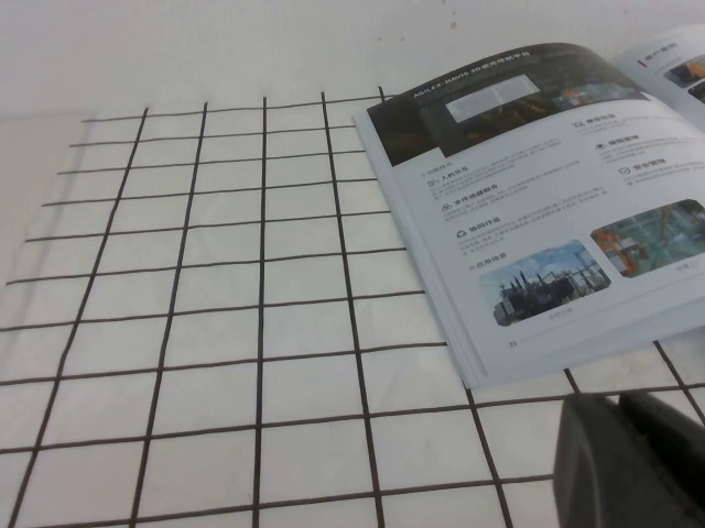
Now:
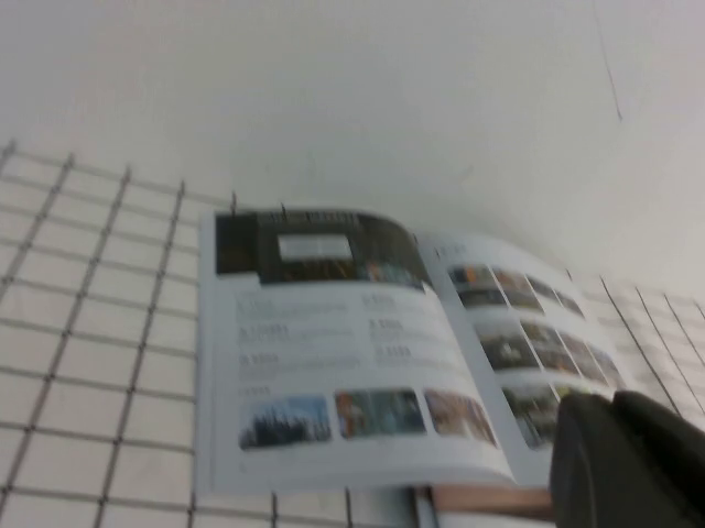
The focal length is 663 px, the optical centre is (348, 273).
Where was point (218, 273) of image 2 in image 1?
[394, 162]
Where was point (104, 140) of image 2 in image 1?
[229, 76]
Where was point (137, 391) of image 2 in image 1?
[355, 297]
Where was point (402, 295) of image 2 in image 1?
[623, 108]
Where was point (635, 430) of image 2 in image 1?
on the gripper
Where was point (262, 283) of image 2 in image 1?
[447, 154]
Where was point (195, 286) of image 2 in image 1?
[374, 181]
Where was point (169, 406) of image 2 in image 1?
[397, 303]
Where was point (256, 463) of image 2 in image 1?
[525, 334]
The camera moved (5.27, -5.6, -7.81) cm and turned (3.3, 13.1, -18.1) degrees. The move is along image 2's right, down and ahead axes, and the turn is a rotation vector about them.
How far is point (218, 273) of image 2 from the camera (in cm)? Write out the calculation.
Match in image 1: (394, 162)
Lens distortion: small
Corrected for the turn = (394, 162) rotated by (-3.3, -13.1, 18.1) degrees = (271, 196)
Shift in y = 196 − 273 = -77 px
Pixels from centre = 196 − 273 = -77 px
Depth = (focal length × move down − pixels from centre × move ahead) / shift = (663 × (-5.6) − (-77) × (-7.81)) / (-77) = (-3712.8 − 601.37) / (-77) = -4314.17 / (-77) = 56.0 cm
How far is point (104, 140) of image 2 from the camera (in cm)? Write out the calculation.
Match in image 1: (229, 76)
Lens distortion: small
Corrected for the turn = (229, 76) rotated by (-3.3, -13.1, 18.1) degrees = (135, 54)
Shift in y = 54 − 140 = -86 px
Pixels from centre = 54 − 273 = -219 px
Depth = (focal length × move down − pixels from centre × move ahead) / shift = (663 × (-5.6) − (-219) × (-7.81)) / (-86) = (-3712.8 − 1710.39) / (-86) = -5423.19 / (-86) = 63.1 cm
